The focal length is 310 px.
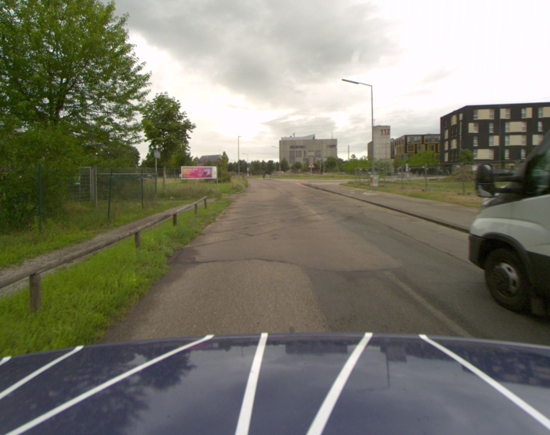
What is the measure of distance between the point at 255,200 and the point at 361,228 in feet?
35.9

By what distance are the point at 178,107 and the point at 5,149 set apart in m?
13.1

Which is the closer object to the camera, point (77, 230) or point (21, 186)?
point (21, 186)

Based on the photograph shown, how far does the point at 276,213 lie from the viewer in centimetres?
1265

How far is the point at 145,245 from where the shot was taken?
628 cm

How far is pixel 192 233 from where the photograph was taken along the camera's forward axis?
8.60 metres

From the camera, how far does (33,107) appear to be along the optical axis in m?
9.61

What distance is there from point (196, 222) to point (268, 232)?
215 centimetres

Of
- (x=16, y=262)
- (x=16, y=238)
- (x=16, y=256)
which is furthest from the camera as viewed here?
(x=16, y=238)

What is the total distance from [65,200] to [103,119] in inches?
282

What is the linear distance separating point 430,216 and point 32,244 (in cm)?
1166

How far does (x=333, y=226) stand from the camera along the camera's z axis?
963cm

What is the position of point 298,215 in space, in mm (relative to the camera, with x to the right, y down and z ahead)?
(941, -92, 12041)

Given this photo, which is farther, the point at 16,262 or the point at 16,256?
the point at 16,256

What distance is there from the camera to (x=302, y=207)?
14.9m

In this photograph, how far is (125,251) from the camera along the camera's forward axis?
6410 millimetres

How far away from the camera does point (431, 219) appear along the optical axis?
10.5 meters

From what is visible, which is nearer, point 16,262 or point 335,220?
point 16,262

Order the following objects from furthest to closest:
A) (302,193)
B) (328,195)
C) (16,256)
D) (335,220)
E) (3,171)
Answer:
(302,193) → (328,195) → (335,220) → (3,171) → (16,256)

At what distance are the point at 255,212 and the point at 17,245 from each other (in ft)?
27.1

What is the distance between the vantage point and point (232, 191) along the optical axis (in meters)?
24.9

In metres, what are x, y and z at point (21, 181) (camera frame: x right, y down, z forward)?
(-6.44, -0.91, 7.60)

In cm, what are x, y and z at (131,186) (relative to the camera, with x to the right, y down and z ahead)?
(-862, -187, 1825)
